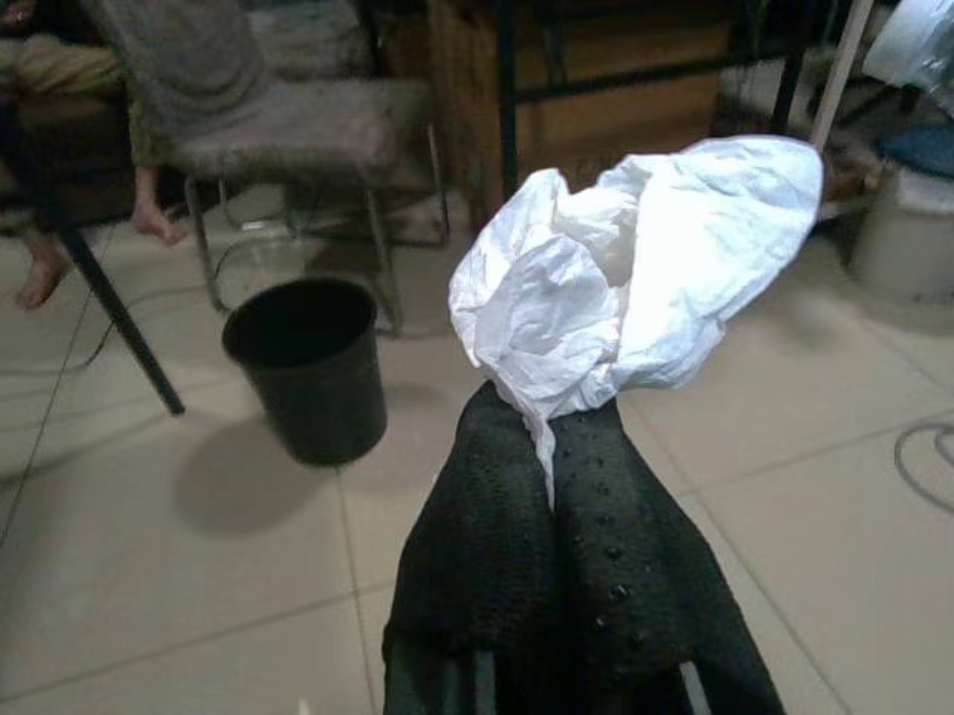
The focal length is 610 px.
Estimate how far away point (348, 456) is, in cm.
104.6
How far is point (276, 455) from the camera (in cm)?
108.1
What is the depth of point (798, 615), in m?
0.828
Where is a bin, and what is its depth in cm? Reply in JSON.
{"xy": [306, 367], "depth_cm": 87.6}
